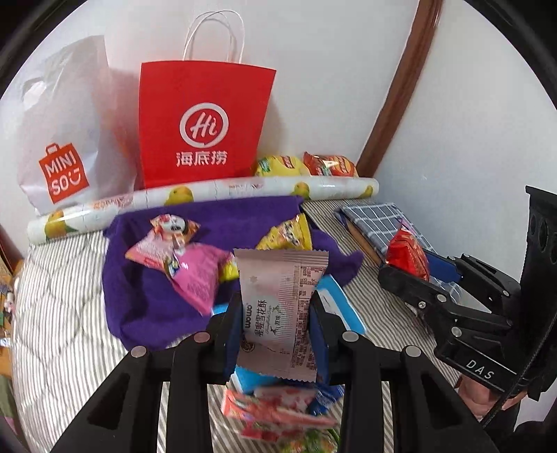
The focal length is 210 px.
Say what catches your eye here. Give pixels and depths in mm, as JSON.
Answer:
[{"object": "purple towel", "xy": [146, 300], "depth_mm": 235}, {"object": "blue box", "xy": [343, 307], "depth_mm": 235}, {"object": "pale pink packet", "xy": [280, 307], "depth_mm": 103}]

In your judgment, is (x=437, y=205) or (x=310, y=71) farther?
(x=437, y=205)

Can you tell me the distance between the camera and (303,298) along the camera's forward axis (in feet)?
0.340

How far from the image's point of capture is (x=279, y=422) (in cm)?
14.6

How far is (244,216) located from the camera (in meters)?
0.387

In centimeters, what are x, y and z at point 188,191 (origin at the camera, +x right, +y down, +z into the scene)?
(-14.5, -8.4, 33.2)

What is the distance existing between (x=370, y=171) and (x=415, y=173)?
0.183m

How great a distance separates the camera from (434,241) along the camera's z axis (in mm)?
542

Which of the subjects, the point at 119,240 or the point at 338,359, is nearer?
the point at 338,359

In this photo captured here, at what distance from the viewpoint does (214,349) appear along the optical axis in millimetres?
73

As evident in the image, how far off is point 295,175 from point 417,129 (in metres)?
0.462

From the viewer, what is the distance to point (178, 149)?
323mm

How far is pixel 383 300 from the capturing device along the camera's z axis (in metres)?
0.332

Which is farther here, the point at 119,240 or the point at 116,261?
the point at 119,240

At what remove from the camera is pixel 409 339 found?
280 millimetres

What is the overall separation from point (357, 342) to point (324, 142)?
2.067 feet

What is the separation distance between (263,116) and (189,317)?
34.6 cm

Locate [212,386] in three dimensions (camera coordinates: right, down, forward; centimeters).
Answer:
(-6.8, 15.8, 18.9)
